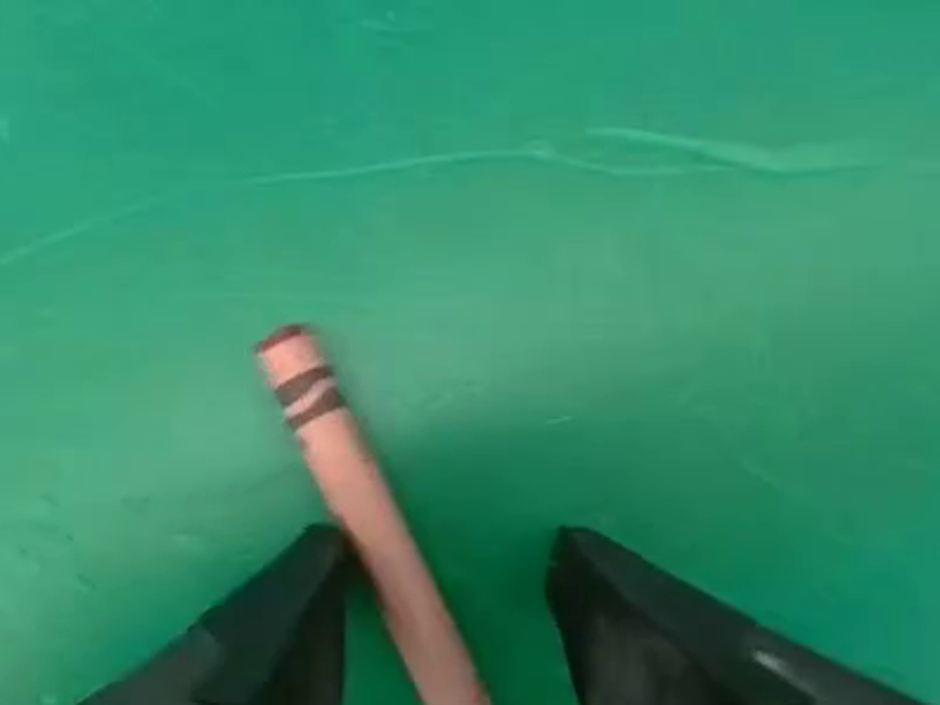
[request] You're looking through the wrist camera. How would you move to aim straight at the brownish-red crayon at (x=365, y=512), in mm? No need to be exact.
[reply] 12 left, 9 up
